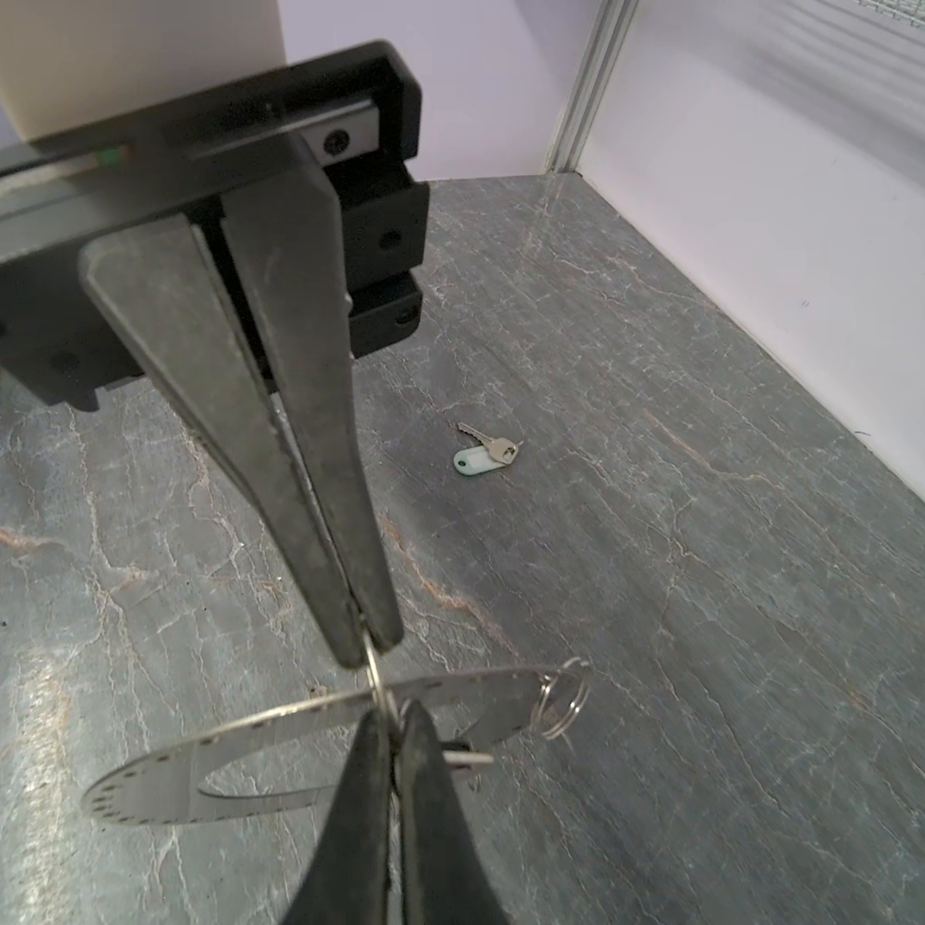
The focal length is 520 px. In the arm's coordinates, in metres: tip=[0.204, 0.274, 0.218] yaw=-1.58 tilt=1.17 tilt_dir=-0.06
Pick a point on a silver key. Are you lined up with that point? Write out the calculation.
Silver key: at (499, 448)
Going straight down, the gripper lands at: (330, 847)
Error right in the picture: about 0.118 m
Error up in the picture: about 0.243 m
Picture right, in the arm's axes = (cos(yaw), sin(yaw)) = (cos(-1.58), sin(-1.58)) = (-0.009, -1.000)
Picture up, in the arm's axes = (-sin(yaw), cos(yaw)) = (1.000, -0.009)
Move = error right * picture right + error up * picture up = 0.118 * (-0.009, -1.000) + 0.243 * (1.000, -0.009) = (0.242, -0.120) m
Target = tip + move = (0.204, 0.274) + (0.242, -0.120) = (0.446, 0.154) m
Length of the move = sqrt(0.242^2 + (-0.120)^2) = 0.270 m
Lined up (within 0.02 m)? 0.270 >= 0.02, so no
